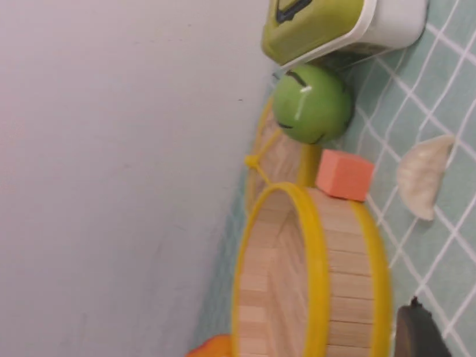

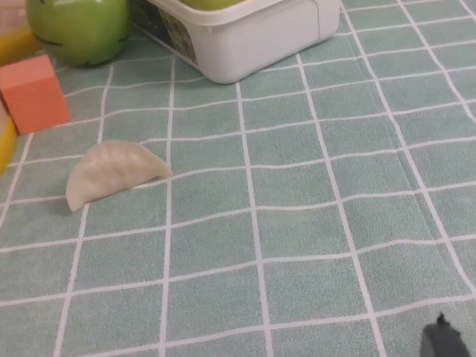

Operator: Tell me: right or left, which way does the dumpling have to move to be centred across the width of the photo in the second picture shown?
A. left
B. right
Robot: B
